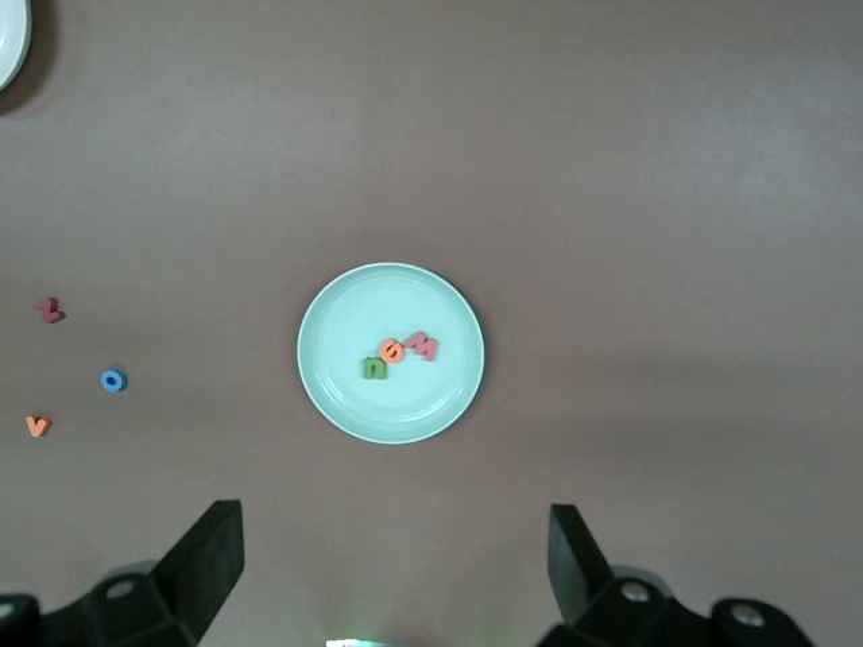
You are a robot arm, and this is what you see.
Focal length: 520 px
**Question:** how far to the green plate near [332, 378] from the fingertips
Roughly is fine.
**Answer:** 0.43 m

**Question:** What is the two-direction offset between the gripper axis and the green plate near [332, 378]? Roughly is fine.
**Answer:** left: 0.10 m, down: 0.05 m

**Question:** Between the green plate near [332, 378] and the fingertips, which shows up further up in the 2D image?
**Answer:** the green plate near [332, 378]

